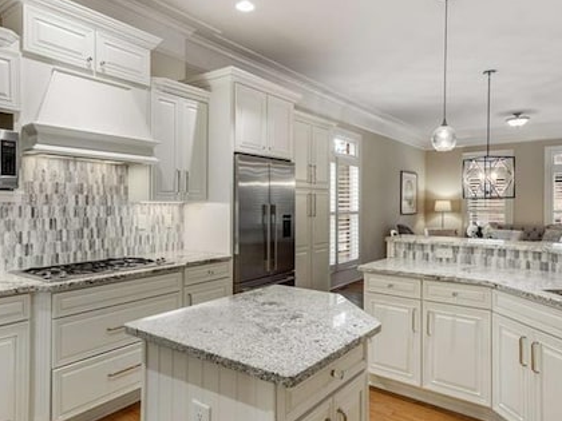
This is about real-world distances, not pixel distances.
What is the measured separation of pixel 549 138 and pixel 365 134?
12.9 feet

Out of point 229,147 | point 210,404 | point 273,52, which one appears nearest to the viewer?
point 210,404

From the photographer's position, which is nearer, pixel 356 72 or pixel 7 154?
pixel 7 154

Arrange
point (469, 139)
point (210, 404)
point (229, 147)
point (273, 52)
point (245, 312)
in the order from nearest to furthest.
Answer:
point (210, 404) → point (245, 312) → point (229, 147) → point (273, 52) → point (469, 139)

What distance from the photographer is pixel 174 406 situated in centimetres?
153

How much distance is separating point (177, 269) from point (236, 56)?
2451 mm

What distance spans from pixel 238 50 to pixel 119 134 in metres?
1.94

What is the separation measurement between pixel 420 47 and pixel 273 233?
2.44m

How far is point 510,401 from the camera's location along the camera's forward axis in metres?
2.62

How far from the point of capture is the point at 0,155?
229cm

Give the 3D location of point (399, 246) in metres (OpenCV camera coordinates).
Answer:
(1.03, 0.31, 3.72)

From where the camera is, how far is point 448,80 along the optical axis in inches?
214

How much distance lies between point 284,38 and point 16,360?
134 inches

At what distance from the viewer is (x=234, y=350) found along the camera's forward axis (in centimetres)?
138

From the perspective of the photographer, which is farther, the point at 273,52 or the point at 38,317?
the point at 273,52

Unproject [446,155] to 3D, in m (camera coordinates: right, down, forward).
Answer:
(3.76, -1.27, 9.67)

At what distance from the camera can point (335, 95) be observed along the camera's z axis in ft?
19.9

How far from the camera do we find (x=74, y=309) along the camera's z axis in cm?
247

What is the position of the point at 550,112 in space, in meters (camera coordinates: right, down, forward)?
(4.65, -1.70, 7.36)

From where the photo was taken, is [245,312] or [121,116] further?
[121,116]

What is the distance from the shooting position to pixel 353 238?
7034 millimetres

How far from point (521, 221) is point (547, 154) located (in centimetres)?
141

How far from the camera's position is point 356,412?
1.70 meters
